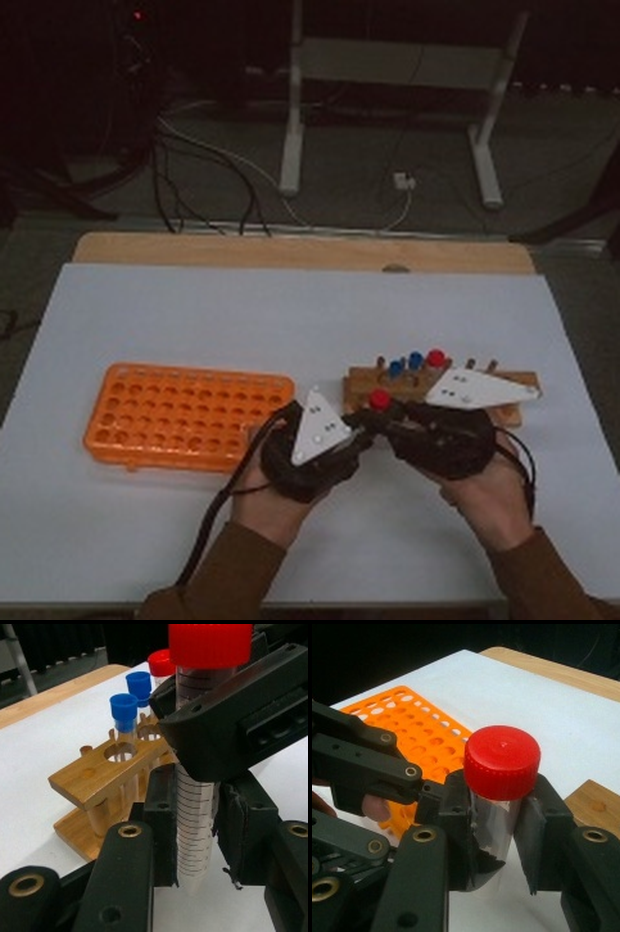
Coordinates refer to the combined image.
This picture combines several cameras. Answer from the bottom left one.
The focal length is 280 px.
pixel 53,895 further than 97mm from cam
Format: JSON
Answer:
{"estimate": false}
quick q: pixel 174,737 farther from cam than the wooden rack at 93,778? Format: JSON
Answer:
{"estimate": false}
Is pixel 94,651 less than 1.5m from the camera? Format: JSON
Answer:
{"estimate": false}
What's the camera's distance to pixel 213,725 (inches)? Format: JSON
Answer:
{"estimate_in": 2.8}
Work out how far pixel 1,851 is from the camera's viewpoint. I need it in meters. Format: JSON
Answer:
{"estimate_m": 0.241}
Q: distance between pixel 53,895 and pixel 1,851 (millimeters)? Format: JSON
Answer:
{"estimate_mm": 215}
